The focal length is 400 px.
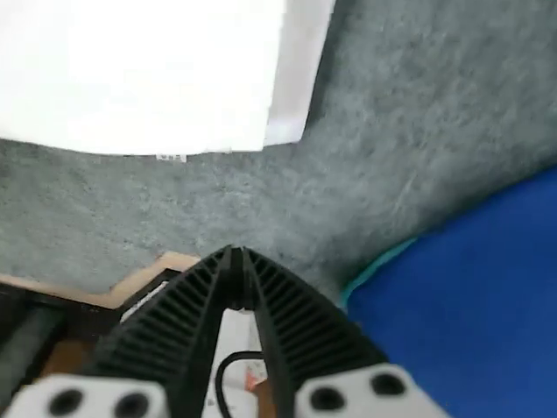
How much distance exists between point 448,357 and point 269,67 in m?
0.151

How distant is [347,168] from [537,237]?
0.282 ft

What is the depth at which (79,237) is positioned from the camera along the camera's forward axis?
9.32 inches

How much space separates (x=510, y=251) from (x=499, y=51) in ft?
0.274

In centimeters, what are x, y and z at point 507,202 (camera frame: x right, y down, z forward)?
(10.1, -0.3, 17.7)

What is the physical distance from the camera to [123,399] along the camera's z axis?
0.237ft

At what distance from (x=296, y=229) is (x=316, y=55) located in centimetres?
9.2

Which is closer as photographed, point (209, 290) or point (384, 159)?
point (209, 290)

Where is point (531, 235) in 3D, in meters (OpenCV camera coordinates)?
(0.108, 0.011, 0.173)

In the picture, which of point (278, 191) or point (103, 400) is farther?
point (278, 191)

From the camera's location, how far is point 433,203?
202mm

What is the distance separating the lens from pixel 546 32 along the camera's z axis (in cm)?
15.3

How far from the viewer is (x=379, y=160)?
0.625 feet

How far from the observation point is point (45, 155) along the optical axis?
0.206 meters

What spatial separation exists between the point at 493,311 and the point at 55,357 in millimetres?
272

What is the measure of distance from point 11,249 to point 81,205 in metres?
0.068

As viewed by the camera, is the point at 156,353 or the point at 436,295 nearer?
the point at 156,353

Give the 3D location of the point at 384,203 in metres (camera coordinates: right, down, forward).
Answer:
(0.054, -0.003, 0.204)

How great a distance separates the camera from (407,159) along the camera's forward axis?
189mm

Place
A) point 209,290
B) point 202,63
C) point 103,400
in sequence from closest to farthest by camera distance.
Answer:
point 103,400 < point 209,290 < point 202,63

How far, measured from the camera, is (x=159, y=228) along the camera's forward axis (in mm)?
227

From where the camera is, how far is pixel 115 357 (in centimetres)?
8.4

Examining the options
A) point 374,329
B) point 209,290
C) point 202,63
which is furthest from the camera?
point 374,329
